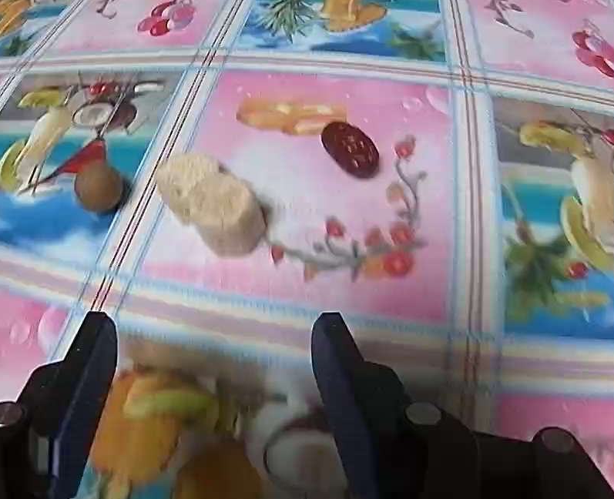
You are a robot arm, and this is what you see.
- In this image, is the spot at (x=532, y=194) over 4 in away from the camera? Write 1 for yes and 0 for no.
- 1
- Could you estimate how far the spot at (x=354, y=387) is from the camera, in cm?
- 8.9 cm from the camera.
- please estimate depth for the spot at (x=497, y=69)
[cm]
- It's roughly 23.2 cm from the lens.
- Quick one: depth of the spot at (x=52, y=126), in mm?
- 230 mm, roughly.
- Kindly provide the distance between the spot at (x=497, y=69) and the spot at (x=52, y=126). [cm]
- Best guess: 25.0 cm.
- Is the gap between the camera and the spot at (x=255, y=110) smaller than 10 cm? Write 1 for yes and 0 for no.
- 0
